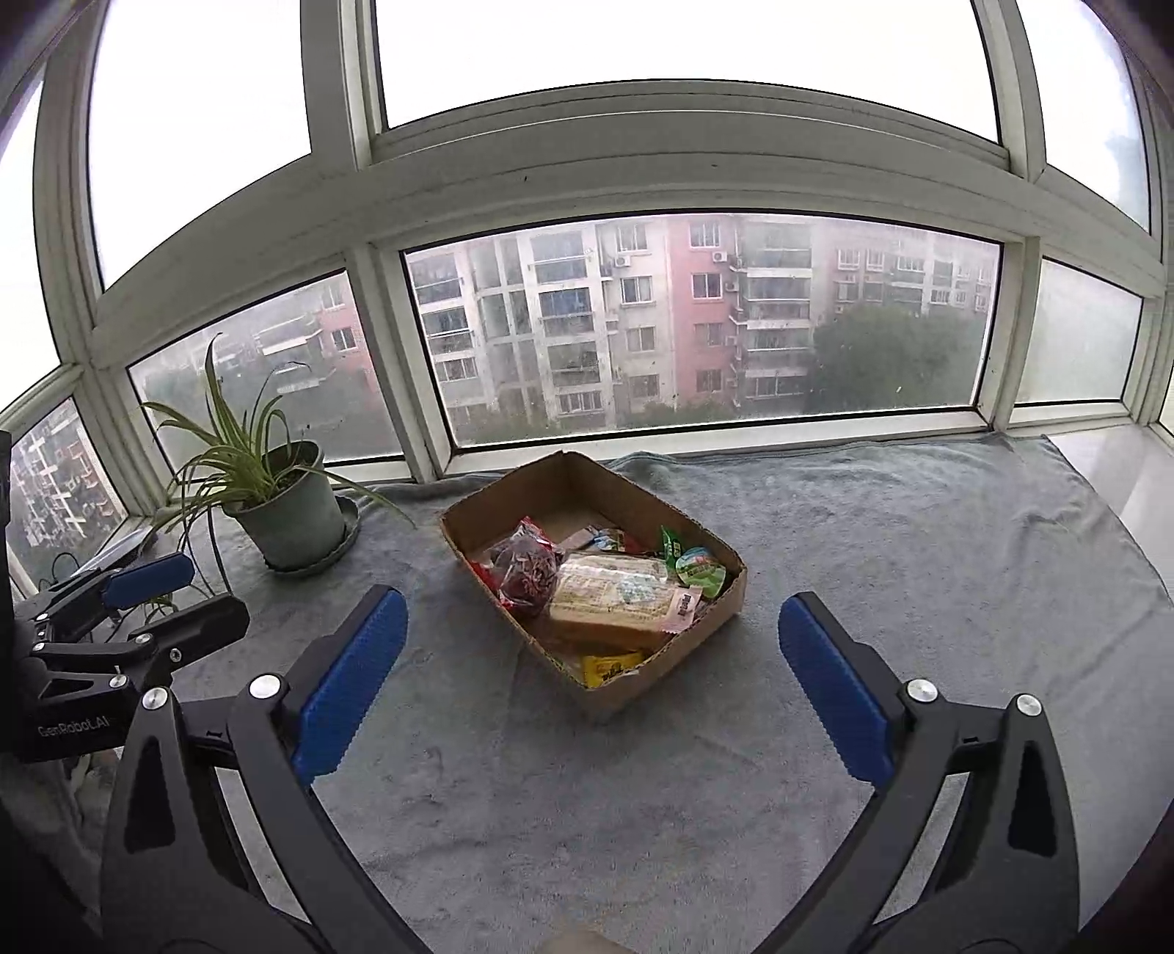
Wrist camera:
With axes x right, y down, z forward, give the vector in centimetres that goes from the camera to the potted spider plant.
-34.0, 4.8, 40.2
Taking the camera as the origin, where is the green packet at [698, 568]? Express it as x, y, z in centimetres along x right, y down, z forward.
8.8, 8.4, 35.4
